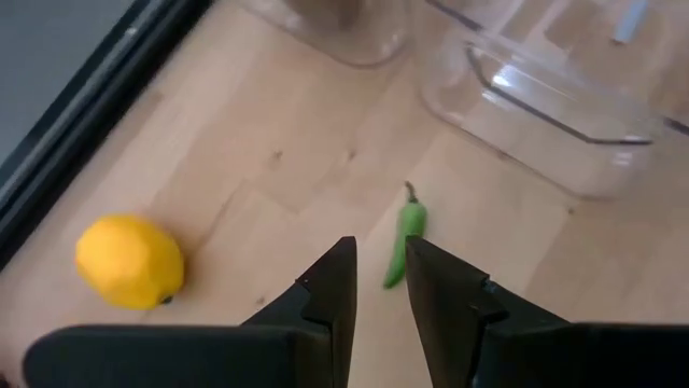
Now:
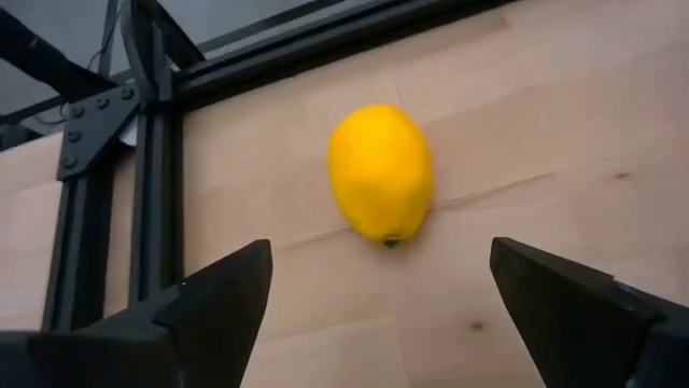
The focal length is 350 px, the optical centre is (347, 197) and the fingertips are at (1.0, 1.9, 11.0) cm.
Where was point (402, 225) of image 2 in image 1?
[163, 286]
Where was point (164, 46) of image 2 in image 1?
out of view
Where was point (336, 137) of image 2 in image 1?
[81, 260]
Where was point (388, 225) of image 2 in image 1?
[153, 294]
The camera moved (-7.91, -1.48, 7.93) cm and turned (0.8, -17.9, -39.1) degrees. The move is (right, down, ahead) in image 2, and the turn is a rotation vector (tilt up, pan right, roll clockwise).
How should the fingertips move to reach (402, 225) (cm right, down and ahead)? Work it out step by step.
Match in image 1: (163, 286)
Lens distortion: small
Corrected for the turn = (163, 286) rotated by (-0.8, 17.9, 39.1) degrees = (265, 193)
Shift in x = 265 − 402 = -137 px
Pixels from centre = 265 − 347 = -82 px
Depth = (focal length × move right − pixels from centre × move ahead) / shift = (350 × (-7.91) − (-82) × 7.93) / (-137) = (-2768.5 − (-650.26)) / (-137) = -2118.24 / (-137) = 15.5 cm
Right of the camera = (x − centre x) × depth / focal length = (402 − 347) × 15.5 / 350 = 2.4 cm
Down from the camera = (y − centre y) × depth / focal length = (225 − 197) × 15.5 / 350 = 1.2 cm
Offset = (right, down, depth) − fingertips = (2.4, 1.2, 15.5) − (1.0, 1.9, 11.0) = (1.4, -0.7, 4.5) cm
Would closing now pinch that exact spot? no
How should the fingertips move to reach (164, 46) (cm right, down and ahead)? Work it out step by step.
Match in image 1: out of view, so can't triangulate
Depth by eye ≈ 24.6 cm
Right of the camera ≈ -13.1 cm
Down from the camera ≈ -10.7 cm
Offset = (right, down, depth) − fingertips = (-13.1, -10.7, 24.6) − (1.0, 1.9, 11.0) = (-14.1, -12.6, 13.6) cm
Would closing now pinch that exact spot? no
